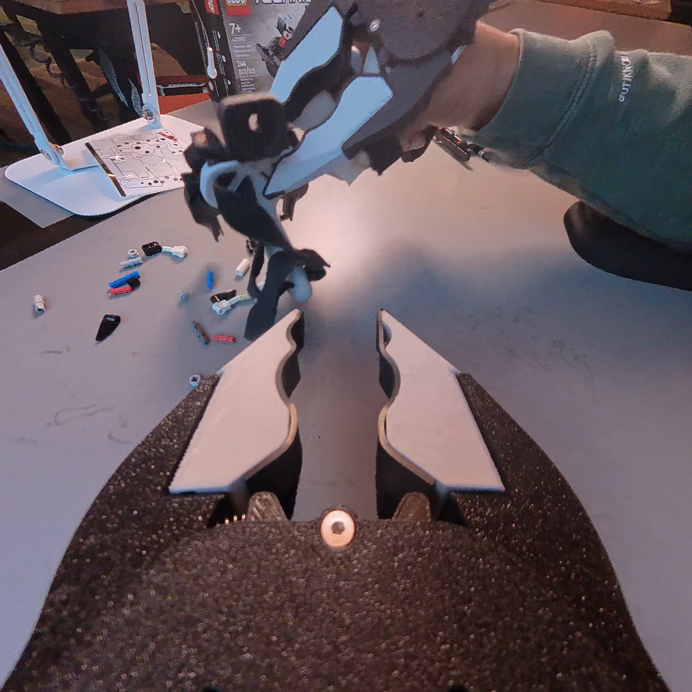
(1) Would the Lego box located at (243, 45) be more than 0.6 metres from the camera in this shot? Yes or no?
Solution: no
(2) Guess how far the printed sheet located at (111, 164) is from the lens. (Unit: meters) A rough figure will do.
Solution: 0.33
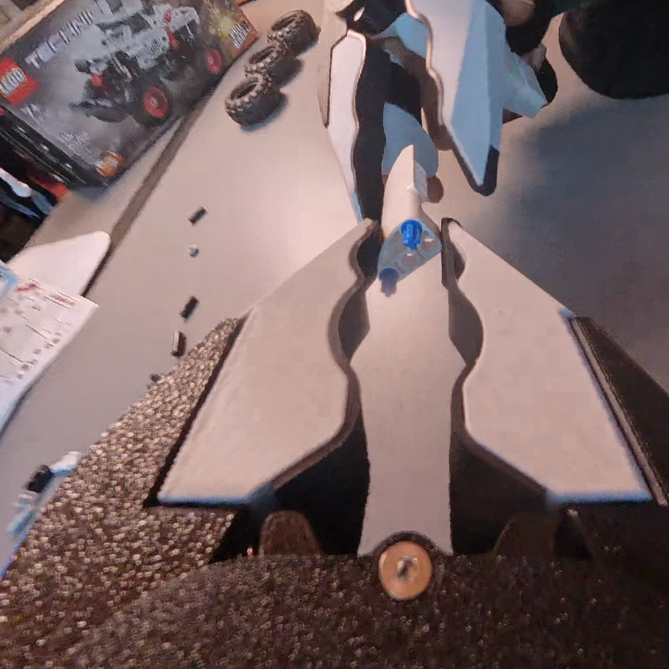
(3) Would the blue pin located at (409, 226) be more than 0.05 metres from the camera in this shot? Yes or no?
Solution: yes
(4) Guess how far point (392, 287) is from the lens. (Unit: meters) A rough figure will do.
Solution: 0.14
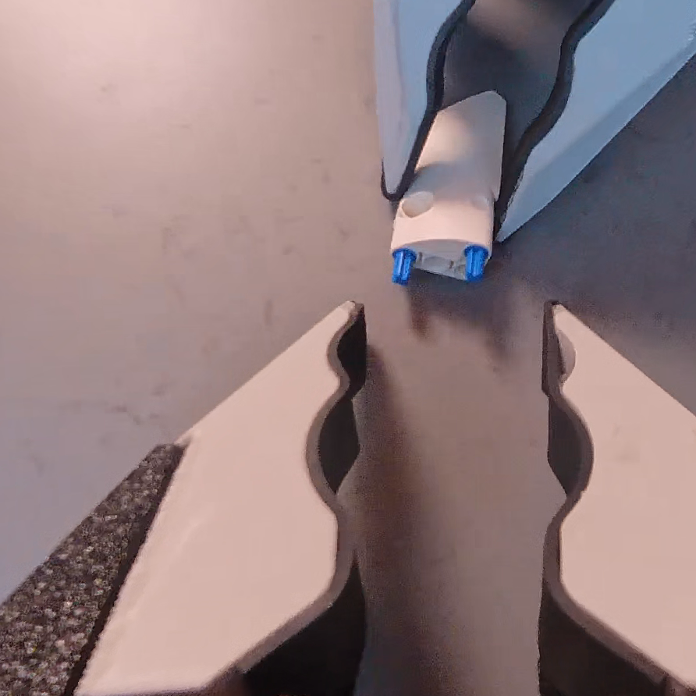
(5) Would point (38, 186) be more than 0.41 metres from the camera in this shot? Yes or no?
Solution: no
(6) Guess how far point (284, 424) is from the lens. (Unit: meters) A rough figure will do.
Solution: 0.10
